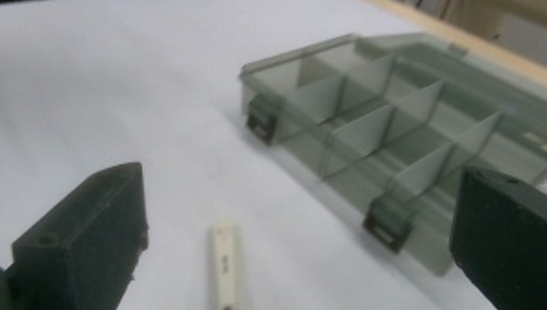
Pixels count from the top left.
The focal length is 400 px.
Can you tell how far the small white nail clipper at (224, 292) is from the camera in centimeters?
19.3 centimeters.

camera to the open grey compartment box at (414, 133) longer than camera to the spot at pixel (287, 242)? Reply YES or NO.
YES.

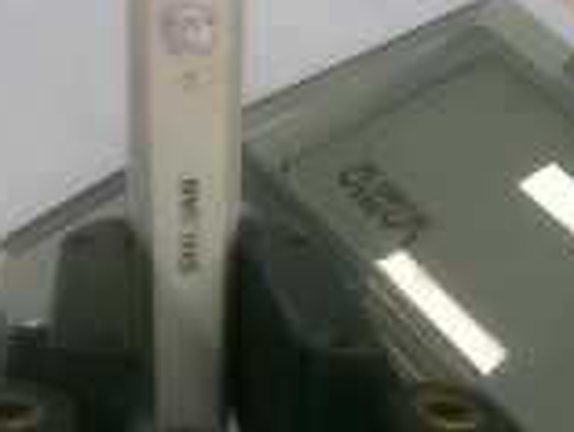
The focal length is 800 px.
Can you tell how far the spot at pixel (82, 64) is from the camera in centimeters?
23.3 centimeters.

camera to the clipper at (184, 159) longer than camera to the spot at pixel (499, 389)? Reply YES or NO.
NO.

